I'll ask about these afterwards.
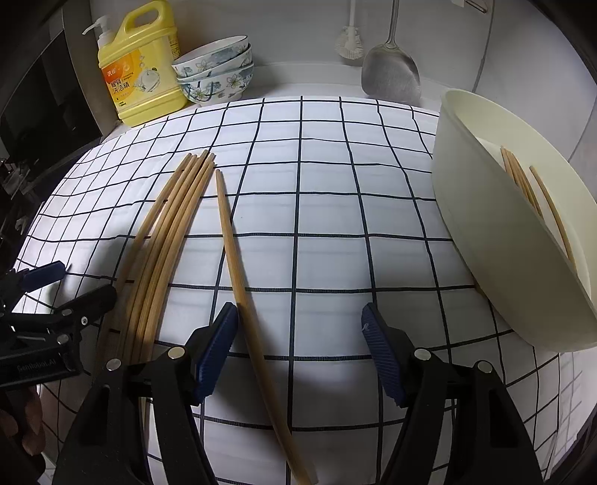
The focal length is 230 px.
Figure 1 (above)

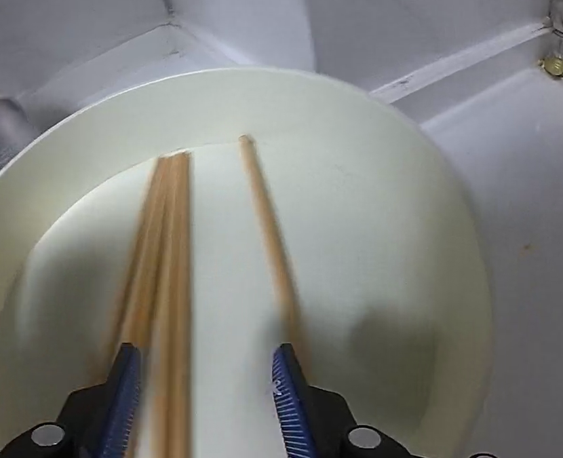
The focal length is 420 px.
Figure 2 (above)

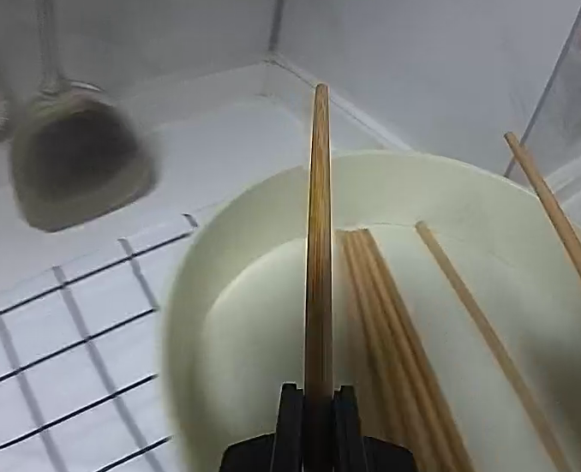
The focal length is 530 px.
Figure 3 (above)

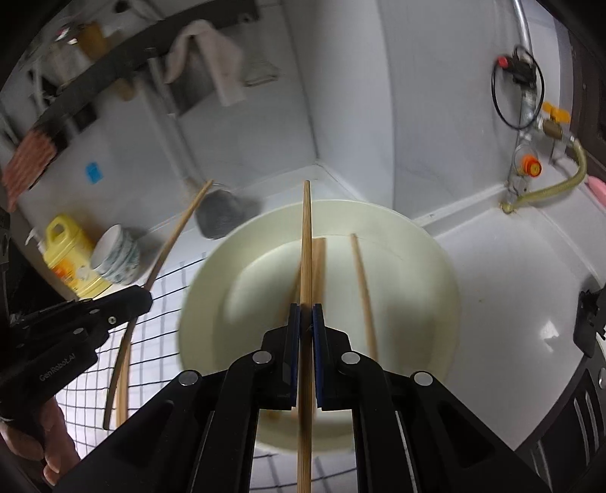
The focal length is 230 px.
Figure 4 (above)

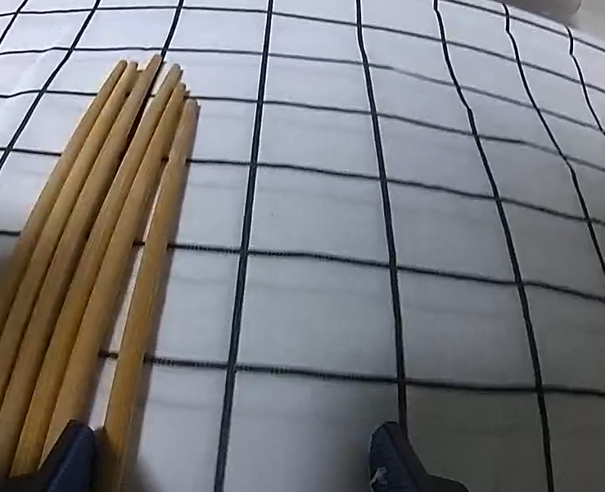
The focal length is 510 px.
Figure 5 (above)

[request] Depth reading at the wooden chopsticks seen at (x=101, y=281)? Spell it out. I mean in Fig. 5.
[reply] five inches
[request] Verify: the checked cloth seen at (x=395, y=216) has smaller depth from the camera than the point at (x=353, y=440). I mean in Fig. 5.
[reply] no
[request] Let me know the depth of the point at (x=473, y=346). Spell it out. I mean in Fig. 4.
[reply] eight inches
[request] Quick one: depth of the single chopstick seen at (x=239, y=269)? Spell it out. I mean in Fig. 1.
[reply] five inches
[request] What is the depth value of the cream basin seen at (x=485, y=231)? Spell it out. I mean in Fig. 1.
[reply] four inches
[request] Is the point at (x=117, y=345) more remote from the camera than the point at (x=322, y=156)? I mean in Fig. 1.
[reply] no
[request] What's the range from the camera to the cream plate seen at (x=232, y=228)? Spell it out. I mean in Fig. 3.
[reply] eleven inches
